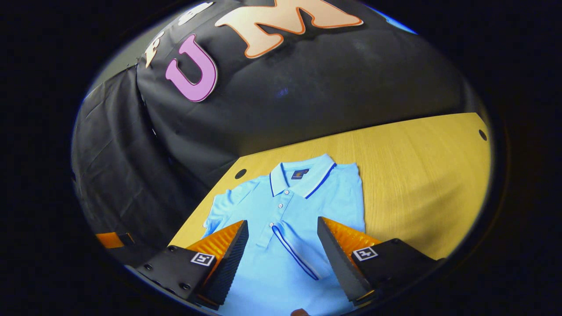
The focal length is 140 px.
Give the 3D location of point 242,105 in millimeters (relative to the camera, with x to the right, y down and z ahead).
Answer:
(-128, -208, 408)

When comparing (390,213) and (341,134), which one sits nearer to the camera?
(390,213)

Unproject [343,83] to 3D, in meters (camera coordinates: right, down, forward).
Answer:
(0.153, -0.220, 0.274)

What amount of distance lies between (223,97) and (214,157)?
0.34 m

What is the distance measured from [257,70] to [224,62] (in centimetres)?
11.9

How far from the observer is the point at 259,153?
55.5 centimetres

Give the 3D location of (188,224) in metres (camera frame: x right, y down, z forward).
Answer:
(-0.311, 0.239, 0.349)

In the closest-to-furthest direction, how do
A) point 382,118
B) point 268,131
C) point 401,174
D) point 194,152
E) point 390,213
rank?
point 390,213 < point 401,174 < point 382,118 < point 268,131 < point 194,152

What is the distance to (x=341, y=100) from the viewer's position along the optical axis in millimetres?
311

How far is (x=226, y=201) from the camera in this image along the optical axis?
1.243 feet

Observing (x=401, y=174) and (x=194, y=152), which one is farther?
(x=194, y=152)

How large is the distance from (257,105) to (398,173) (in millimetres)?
413

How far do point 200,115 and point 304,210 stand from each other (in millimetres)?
546

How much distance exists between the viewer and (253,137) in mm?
506

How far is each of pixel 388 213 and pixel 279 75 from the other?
1.343 feet

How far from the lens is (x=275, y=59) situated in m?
0.27

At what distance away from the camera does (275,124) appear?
1.428 feet

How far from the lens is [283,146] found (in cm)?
50.0

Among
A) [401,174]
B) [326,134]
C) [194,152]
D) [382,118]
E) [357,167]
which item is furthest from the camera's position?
[194,152]

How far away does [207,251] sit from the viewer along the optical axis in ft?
0.24

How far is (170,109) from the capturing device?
469mm

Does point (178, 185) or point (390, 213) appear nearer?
point (390, 213)

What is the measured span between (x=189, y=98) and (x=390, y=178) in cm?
68.5
